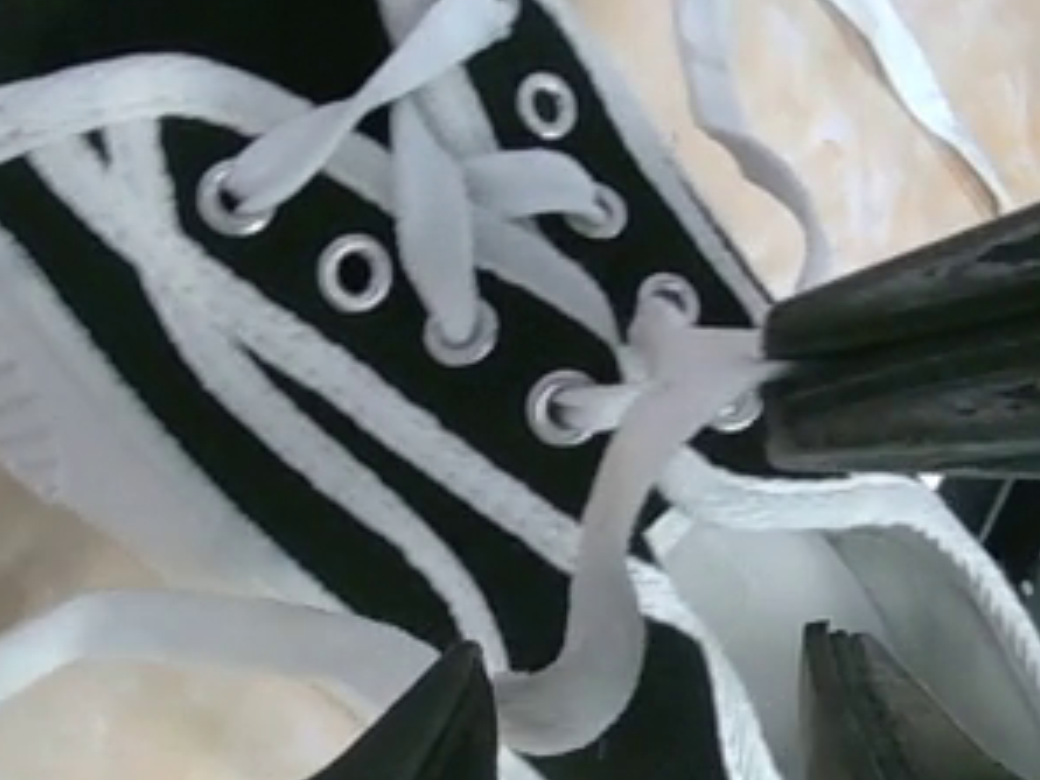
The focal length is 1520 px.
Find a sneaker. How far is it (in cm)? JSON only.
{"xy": [211, 162], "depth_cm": 17.4}
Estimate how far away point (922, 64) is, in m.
0.327
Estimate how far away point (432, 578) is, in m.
0.189
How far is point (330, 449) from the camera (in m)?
0.182
